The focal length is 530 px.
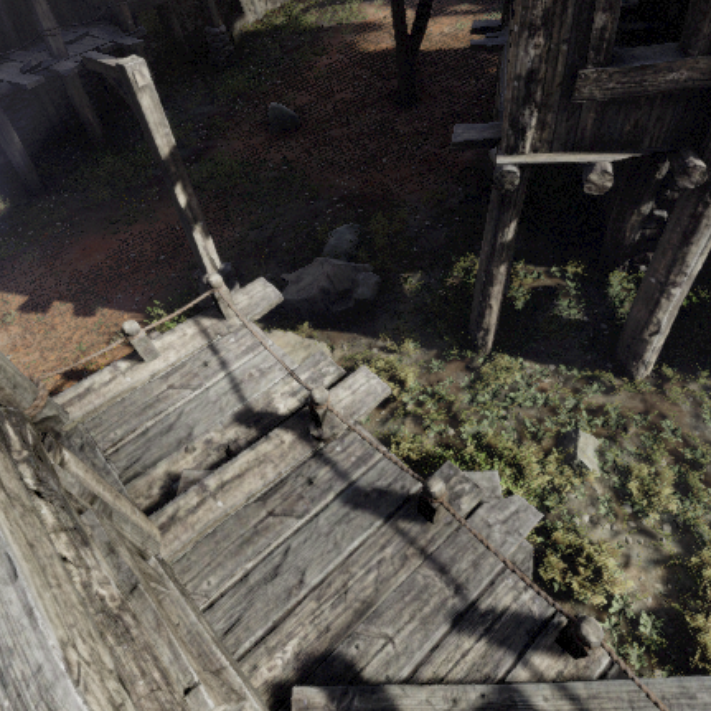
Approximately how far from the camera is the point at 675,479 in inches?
282

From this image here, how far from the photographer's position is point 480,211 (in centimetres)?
1075

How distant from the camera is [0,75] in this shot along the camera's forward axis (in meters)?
13.1

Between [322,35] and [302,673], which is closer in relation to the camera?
[302,673]

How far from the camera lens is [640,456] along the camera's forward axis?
7.38m

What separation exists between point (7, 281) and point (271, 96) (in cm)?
941

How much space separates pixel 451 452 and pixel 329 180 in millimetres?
8066

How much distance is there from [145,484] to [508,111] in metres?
5.80

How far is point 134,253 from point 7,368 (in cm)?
770

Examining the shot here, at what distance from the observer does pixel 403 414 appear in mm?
8290

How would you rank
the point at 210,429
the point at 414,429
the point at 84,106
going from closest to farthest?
the point at 210,429 < the point at 414,429 < the point at 84,106

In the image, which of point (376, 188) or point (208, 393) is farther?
point (376, 188)

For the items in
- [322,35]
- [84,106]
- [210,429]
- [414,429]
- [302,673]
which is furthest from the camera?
[322,35]

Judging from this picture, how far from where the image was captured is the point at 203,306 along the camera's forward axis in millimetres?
9864

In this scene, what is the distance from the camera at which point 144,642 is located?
2.48 meters

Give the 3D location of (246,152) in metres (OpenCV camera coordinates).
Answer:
(-3.04, -5.70, 14.32)

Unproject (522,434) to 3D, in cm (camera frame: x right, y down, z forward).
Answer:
(245, 113, 785)

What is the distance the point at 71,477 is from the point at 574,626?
12.2 feet

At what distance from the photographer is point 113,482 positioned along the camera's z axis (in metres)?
5.75

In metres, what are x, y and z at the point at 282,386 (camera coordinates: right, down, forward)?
(-0.89, 0.36, 6.60)

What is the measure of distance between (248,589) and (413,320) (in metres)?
5.59

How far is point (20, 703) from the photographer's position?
1921 millimetres

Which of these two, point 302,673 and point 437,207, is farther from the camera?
point 437,207
